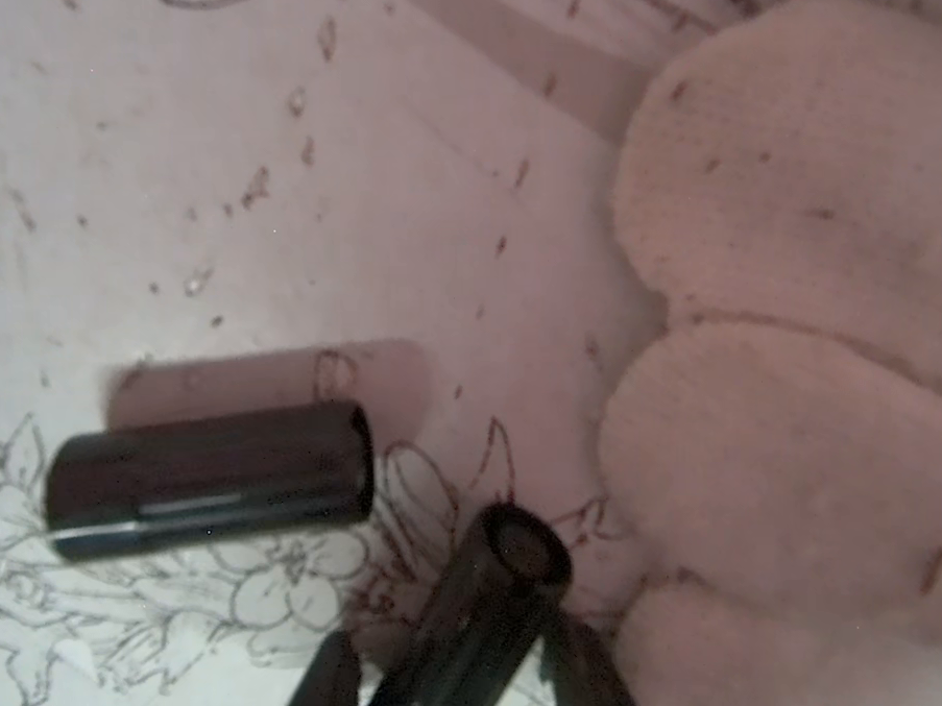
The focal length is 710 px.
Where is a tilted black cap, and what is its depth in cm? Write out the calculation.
Pixel: (454, 668)
Endpoints: (415, 626), (512, 680)
Size in pixels = sqrt((512 - 415)^2 + (680 - 626)^2) = 111 px
Real size: about 1.3 cm
Depth = focal length * real size / size in pixels = 710 * 1.3 / 111 = 8.3 cm
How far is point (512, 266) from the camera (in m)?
0.078
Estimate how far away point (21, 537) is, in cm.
9.3
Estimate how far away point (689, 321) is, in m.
0.076
